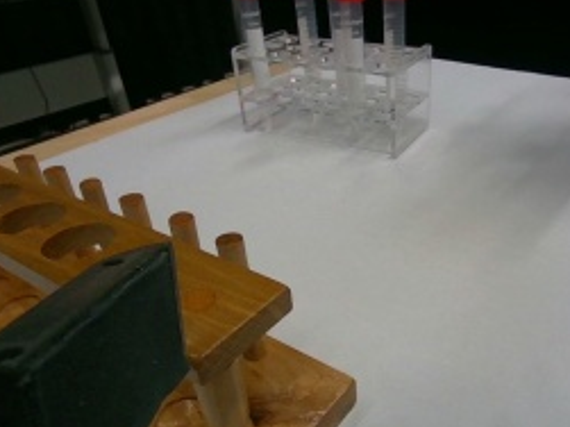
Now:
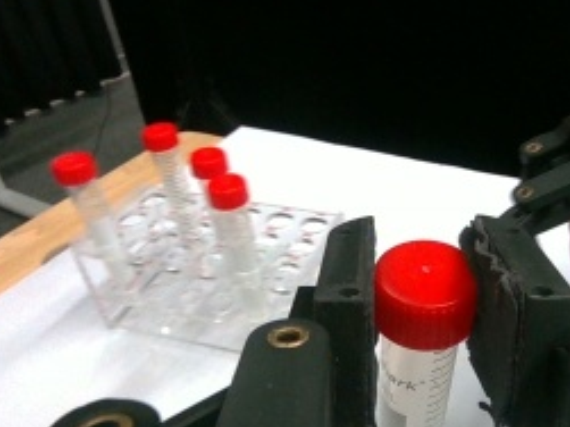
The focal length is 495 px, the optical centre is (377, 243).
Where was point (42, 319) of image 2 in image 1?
[199, 126]
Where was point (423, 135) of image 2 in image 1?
hidden
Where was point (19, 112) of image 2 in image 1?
[156, 92]
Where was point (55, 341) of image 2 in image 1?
[208, 135]
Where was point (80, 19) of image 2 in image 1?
[214, 16]
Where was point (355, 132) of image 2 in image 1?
hidden
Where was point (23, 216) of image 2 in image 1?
hidden
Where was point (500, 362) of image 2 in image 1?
on the gripper
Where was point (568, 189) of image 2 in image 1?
out of view
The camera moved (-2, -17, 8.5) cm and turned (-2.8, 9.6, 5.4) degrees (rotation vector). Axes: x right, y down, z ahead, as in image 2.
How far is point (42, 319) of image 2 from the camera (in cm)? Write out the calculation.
Same point in image 1: (199, 126)
Lens distortion: small
With the camera's turn undone = (199, 126) rotated by (2.8, -9.6, -5.4) degrees = (82, 112)
Disparity in y = 112 − 319 = -207 px
Pixels from centre = 112 − 243 = -131 px
Depth = (focal length × move down − pixels from centre × move ahead) ÷ disparity = (495 × (-17) − (-131) × 8.5) ÷ (-207) = (-8415 − (-1113.5)) ÷ (-207) = -7301.5 ÷ (-207) = 35.3 cm
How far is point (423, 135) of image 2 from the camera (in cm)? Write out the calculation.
Same point in image 1: hidden, so can't triangulate
Depth by eye ≈ 108.7 cm
